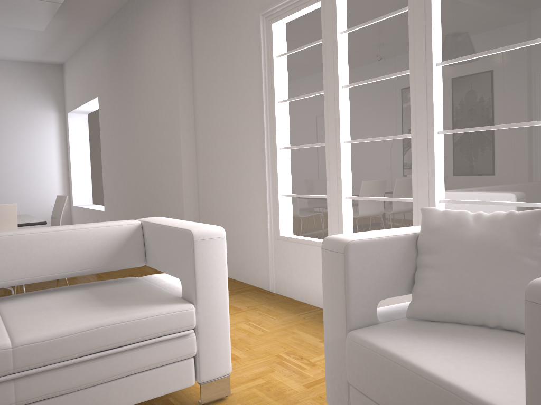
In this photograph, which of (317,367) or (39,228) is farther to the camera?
(317,367)

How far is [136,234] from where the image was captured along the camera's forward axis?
2650 millimetres

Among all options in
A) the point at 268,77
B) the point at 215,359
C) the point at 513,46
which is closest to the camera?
the point at 215,359

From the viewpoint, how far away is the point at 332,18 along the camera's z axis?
343cm

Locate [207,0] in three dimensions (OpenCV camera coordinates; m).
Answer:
(-0.66, -2.03, 4.94)

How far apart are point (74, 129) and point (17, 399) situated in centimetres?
894

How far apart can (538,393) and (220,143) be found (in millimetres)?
4119

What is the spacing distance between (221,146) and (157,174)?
1.38 meters

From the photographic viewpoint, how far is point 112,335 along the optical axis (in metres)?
1.94

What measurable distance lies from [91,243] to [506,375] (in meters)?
2.02

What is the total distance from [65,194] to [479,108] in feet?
30.3

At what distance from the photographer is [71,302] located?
86.4 inches

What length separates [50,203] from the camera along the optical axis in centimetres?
982

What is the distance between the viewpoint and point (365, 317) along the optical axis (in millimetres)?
1813

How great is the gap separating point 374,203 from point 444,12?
4.19ft

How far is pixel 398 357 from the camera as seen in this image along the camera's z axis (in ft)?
4.97

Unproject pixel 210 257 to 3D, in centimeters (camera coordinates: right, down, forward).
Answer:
(-28, 31, 221)

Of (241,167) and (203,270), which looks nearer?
(203,270)

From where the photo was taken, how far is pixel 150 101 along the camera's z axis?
5.94 meters

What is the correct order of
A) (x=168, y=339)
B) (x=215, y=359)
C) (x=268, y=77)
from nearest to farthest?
(x=168, y=339) < (x=215, y=359) < (x=268, y=77)

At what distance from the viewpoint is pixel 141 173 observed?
6.36 m

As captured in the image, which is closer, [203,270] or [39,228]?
[203,270]

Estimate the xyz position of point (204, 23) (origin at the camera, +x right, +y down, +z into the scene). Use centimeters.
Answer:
(-71, -182, 504)
